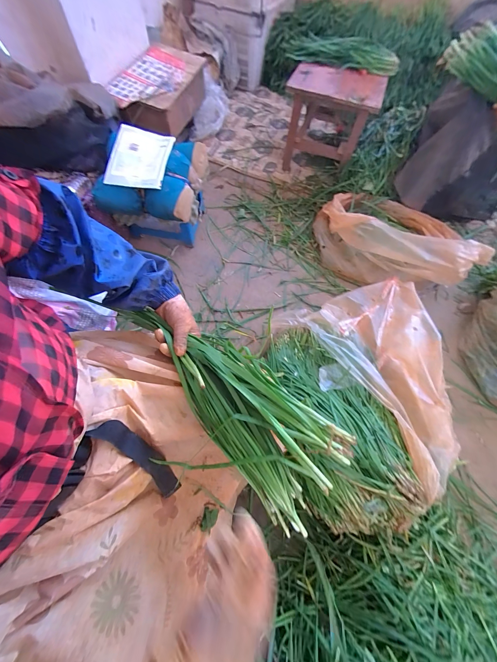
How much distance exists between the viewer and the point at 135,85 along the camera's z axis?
102.8 cm

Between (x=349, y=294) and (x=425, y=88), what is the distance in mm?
1290

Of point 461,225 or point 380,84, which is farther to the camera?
point 461,225

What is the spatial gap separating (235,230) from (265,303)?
398 mm

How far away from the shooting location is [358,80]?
3.227ft

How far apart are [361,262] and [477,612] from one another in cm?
103.0

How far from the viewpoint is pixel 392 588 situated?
1.812ft

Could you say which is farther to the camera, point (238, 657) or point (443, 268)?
point (443, 268)

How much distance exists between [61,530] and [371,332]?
873mm

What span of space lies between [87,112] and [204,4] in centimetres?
96.3

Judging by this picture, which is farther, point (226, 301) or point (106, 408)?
point (226, 301)

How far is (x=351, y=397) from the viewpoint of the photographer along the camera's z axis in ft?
2.404

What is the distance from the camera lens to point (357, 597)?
57.0 centimetres

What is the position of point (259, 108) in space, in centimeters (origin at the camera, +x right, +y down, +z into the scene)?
(6.1, -126.8, 141.9)

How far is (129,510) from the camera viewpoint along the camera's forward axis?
37.3cm

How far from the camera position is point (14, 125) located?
0.674 meters

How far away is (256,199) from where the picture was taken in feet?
3.991

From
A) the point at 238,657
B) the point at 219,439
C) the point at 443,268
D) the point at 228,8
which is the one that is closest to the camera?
the point at 238,657

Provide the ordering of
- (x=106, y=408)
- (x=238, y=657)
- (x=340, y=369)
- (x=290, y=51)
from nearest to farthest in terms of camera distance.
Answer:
(x=238, y=657) < (x=106, y=408) < (x=340, y=369) < (x=290, y=51)

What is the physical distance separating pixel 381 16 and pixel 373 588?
230.5cm

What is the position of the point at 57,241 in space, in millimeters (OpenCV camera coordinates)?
(-232, -109, 303)

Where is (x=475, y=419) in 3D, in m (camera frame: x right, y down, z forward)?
(0.744, 0.291, 0.818)

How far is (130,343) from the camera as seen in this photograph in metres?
0.430
